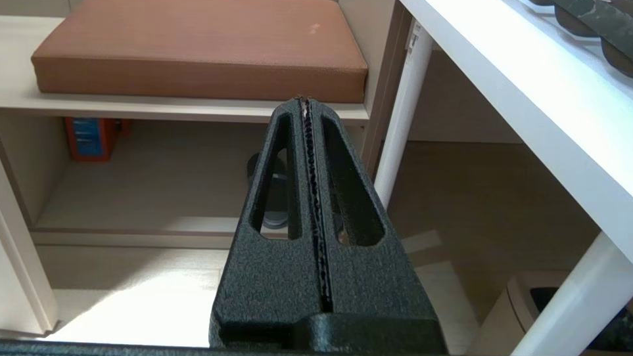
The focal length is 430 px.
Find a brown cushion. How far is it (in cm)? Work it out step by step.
Position in the image: (200, 42)
Endpoints: (45, 39), (359, 50)
Apparent span = √((359 - 45)² + (50 - 39)²) = 314 px
Physical span ≈ 69.1 cm
Distance = focal length × physical span / apparent span = 430 × 69.1 / 314 = 94.6 cm
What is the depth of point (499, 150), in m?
1.508
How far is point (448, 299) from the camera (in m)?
1.040
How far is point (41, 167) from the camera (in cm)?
110.9
